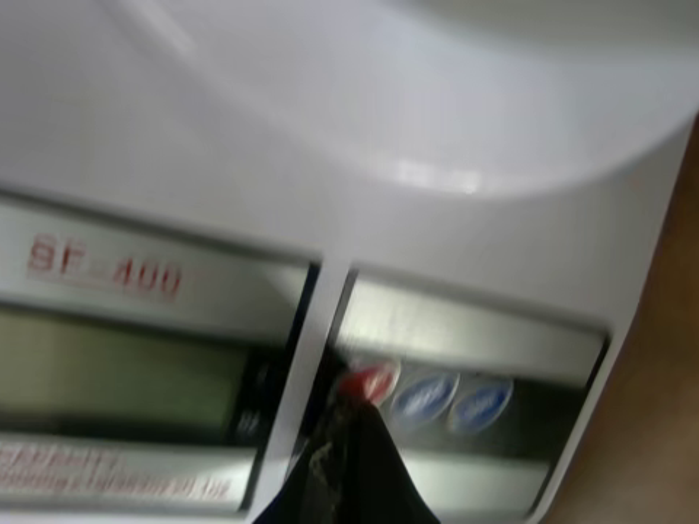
1. What's the depth of the point at 672,249 in this frame?
1) 3.4 inches 2) 1.2 inches 3) 5.6 inches 4) 2.1 inches
3)
2. Can you tell how far the point at 488,98 is from the camera?
1) 2.5 inches 2) 3.6 inches
2)
3. Depth of the point at 504,191 from the viewer?
1) 1.8 inches 2) 3.7 inches
2)
4. Please tell me the depth of the point at 568,149 as seen from the camera.
1) 1.8 inches 2) 3.8 inches
2)
5. The point at 150,498: less than 3 inches from camera?
1) No 2) Yes
1)
